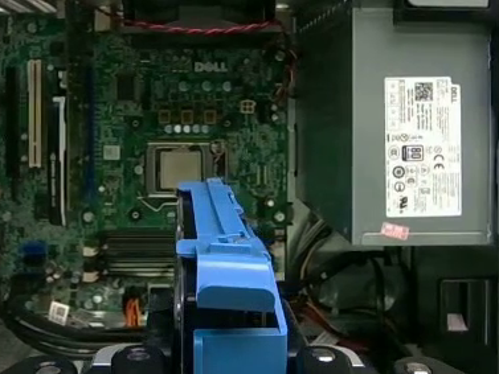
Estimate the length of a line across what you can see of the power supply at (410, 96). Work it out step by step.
Actual span ≈ 13.1 cm
Opposite edges: (410, 6), (412, 244)
Span in pixels = √((412 − 410)² + (244 − 6)²) = 238 px
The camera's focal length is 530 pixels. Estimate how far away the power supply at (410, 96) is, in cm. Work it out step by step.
Distance = focal length × actual span / span in pixels = 530 × 13.1 / 238 = 29.2 cm
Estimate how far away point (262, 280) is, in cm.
11.4
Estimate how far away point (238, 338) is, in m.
0.113
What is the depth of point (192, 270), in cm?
12.7
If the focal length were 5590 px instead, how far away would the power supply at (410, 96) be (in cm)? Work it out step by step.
Distance = focal length × actual span / span in pixels = 5590 × 13.1 / 238 = 307.7 cm
